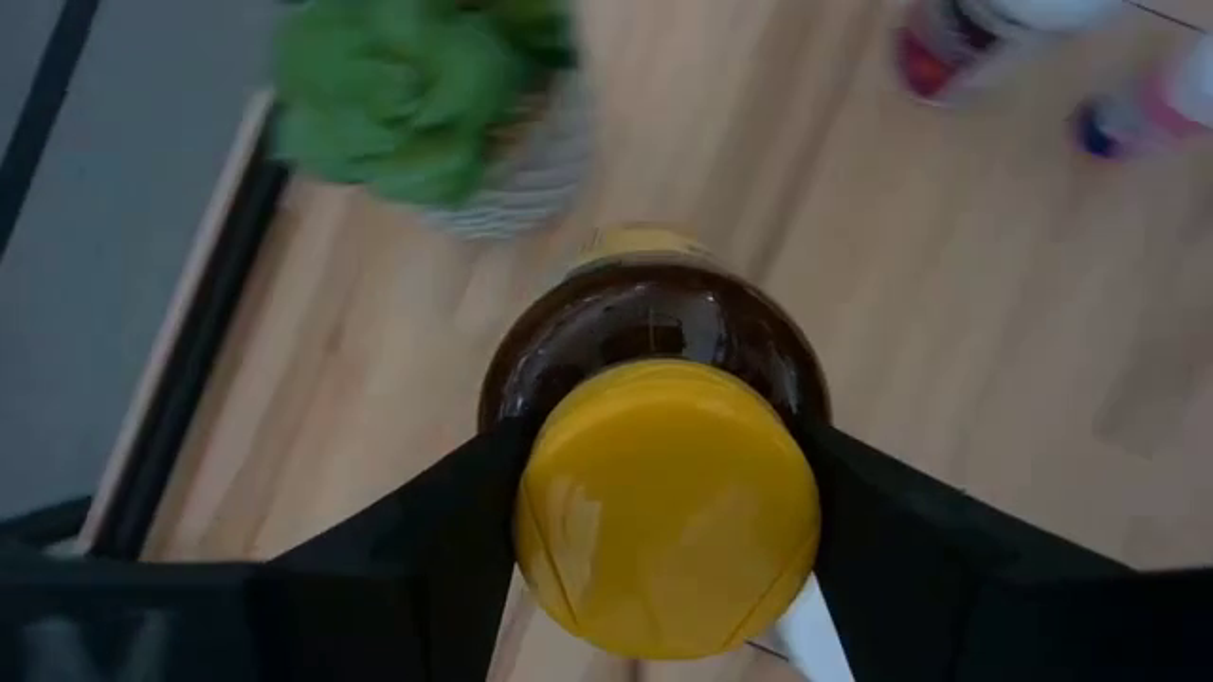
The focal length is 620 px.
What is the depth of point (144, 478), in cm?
38.4
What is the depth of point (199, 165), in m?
0.458
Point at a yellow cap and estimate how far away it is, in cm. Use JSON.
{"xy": [668, 514], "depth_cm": 8.8}
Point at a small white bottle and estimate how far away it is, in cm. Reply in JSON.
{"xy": [1134, 122], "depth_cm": 29.5}
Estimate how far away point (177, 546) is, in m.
0.394
